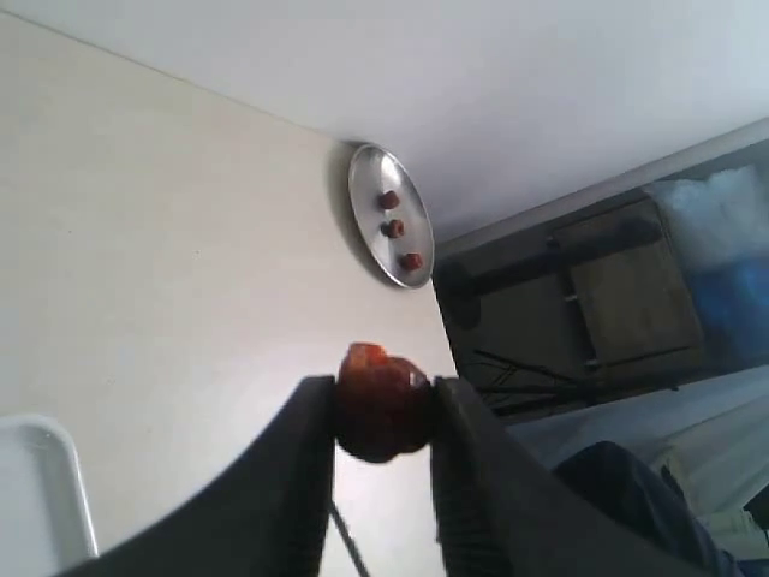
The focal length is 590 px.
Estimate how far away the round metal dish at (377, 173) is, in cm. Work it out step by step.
Real span ≈ 20.5 cm
Edges: (362, 145), (419, 286)
Span in the image = √((419 − 362)² + (286 − 145)²) = 152 px
Distance = focal length × real span ÷ span in the image = 590 × 20.5 ÷ 152 = 79.6 cm
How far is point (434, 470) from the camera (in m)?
0.11
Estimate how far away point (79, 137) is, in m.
0.45
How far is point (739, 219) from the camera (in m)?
3.29
